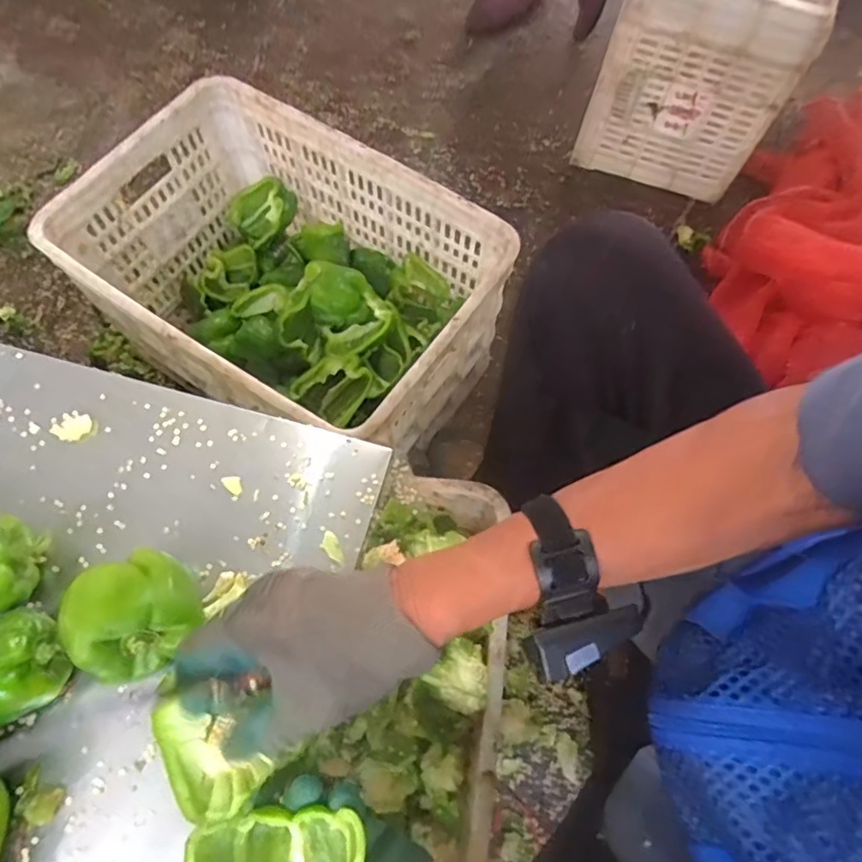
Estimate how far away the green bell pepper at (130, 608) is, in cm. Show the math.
Edges: (57, 617), (204, 617)
Real span ≈ 10.7 cm
Span in the image = 204 − 57 = 147 px
Focal length ≈ 590 px
Depth = focal length × real span / span in the image = 590 × 10.7 / 147 = 42.9 cm
